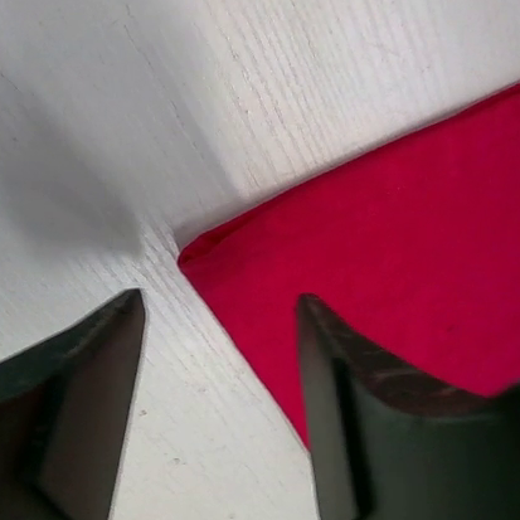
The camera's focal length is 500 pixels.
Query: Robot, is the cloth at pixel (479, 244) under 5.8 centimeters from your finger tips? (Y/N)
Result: N
